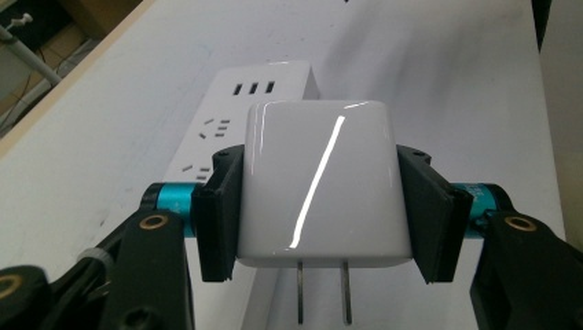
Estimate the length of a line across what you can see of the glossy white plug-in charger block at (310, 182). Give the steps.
Actual size ≈ 4.1 cm
Endpoints: (243, 182), (400, 184)
Size in the image = √((400 - 243)² + (184 - 182)²) = 157 px
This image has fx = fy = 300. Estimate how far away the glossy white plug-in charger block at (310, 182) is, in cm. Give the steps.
Distance = focal length · actual size / size in the image = 300 · 4.1 / 157 = 7.8 cm
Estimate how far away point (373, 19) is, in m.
0.29
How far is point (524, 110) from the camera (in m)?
0.19
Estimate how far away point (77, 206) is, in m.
0.26
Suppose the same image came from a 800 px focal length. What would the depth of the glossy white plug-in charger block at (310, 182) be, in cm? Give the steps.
Distance = focal length · actual size / size in the image = 800 · 4.1 / 157 = 20.9 cm
